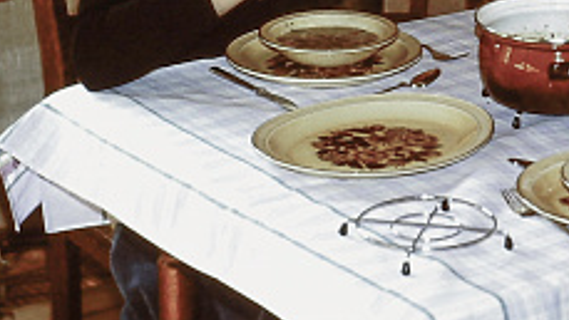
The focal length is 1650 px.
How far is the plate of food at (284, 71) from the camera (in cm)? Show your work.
Endpoints: (224, 55), (422, 57)
Physical size ≈ 23.6 cm
Size in pixels = √((422 - 224)² + (57 - 55)²) = 198 px
Distance from the camera = focal length × physical size / size in pixels = 1650 × 23.6 / 198 = 196.7 cm
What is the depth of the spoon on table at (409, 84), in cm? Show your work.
Endpoints: (378, 94), (438, 67)
Physical size ≈ 7.6 cm
Size in pixels = √((438 - 378)² + (94 - 67)²) = 66 px
Distance from the camera = focal length × physical size / size in pixels = 1650 × 7.6 / 66 = 190.0 cm
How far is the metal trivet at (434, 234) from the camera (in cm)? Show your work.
Endpoints: (338, 231), (513, 248)
Physical size ≈ 16.2 cm
Size in pixels = √((513 - 338)² + (248 - 231)²) = 176 px
Distance from the camera = focal length × physical size / size in pixels = 1650 × 16.2 / 176 = 151.9 cm
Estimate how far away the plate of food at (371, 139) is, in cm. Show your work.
Endpoints: (252, 144), (494, 123)
Physical size ≈ 25.6 cm
Size in pixels = √((494 - 252)² + (144 - 123)²) = 243 px
Distance from the camera = focal length × physical size / size in pixels = 1650 × 25.6 / 243 = 173.8 cm
